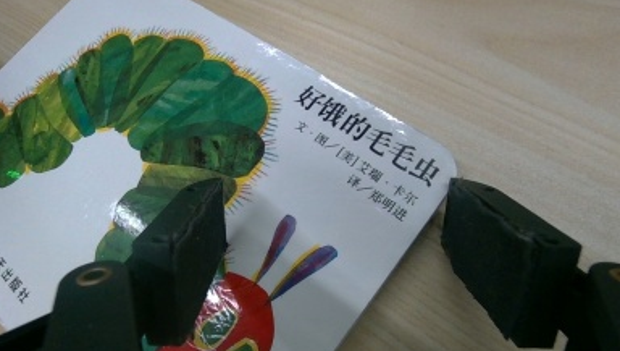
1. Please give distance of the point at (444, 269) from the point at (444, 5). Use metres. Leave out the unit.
0.100
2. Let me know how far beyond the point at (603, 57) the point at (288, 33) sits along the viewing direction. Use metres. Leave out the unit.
0.030
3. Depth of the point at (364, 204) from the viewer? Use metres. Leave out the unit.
0.112
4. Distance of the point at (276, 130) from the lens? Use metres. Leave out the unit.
0.125
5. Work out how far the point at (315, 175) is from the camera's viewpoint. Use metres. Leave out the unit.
0.117
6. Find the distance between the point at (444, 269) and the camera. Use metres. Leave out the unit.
0.104
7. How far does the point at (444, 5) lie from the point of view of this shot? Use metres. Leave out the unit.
0.136
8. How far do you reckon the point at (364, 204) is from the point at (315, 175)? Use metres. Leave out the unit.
0.019
